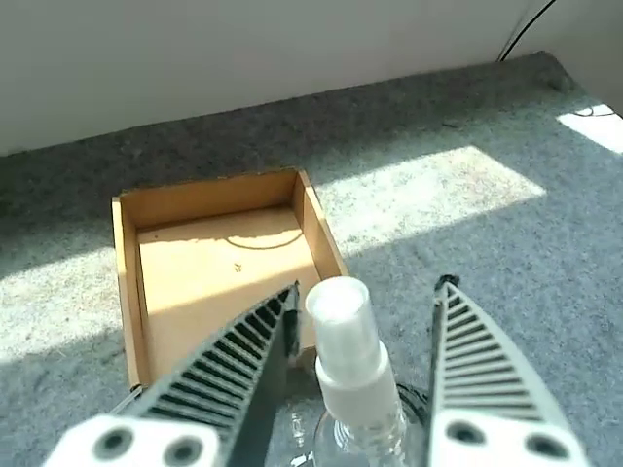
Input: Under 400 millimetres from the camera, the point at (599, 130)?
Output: No
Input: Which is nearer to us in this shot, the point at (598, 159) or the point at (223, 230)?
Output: The point at (223, 230)
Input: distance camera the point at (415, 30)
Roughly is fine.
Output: 508 millimetres
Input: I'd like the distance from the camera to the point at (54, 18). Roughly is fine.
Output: 333 millimetres
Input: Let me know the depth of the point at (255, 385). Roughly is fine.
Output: 95 millimetres
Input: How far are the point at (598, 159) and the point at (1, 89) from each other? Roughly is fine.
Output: 601 millimetres
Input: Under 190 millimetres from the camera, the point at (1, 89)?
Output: No
